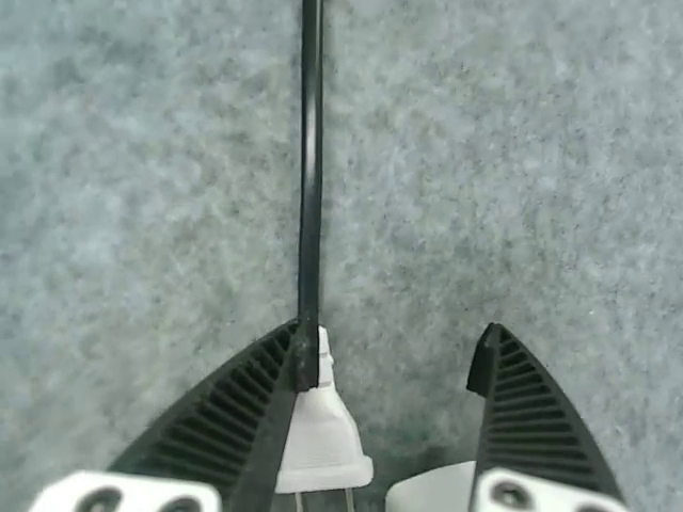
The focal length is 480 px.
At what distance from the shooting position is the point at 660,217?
0.152 meters

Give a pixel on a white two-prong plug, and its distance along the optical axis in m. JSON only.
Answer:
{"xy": [317, 432], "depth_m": 0.114}

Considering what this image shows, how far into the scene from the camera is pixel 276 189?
119mm

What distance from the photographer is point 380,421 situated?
5.08 inches

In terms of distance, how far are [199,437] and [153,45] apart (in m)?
0.084

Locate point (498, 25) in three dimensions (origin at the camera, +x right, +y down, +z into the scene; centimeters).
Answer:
(4.4, -6.2, 13.3)

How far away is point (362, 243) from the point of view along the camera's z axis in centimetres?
12.5

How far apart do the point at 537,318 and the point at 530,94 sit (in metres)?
0.064

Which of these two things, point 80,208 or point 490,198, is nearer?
point 80,208

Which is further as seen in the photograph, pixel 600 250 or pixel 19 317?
pixel 600 250

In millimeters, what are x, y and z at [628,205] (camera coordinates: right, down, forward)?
(89, -14, 148)

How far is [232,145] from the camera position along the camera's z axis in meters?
0.115

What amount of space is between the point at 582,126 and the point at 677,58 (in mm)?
43

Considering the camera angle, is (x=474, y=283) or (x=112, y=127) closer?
(x=112, y=127)

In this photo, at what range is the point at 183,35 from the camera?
0.365 feet

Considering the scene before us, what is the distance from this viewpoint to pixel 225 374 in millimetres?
101

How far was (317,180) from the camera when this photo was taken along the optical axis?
118mm
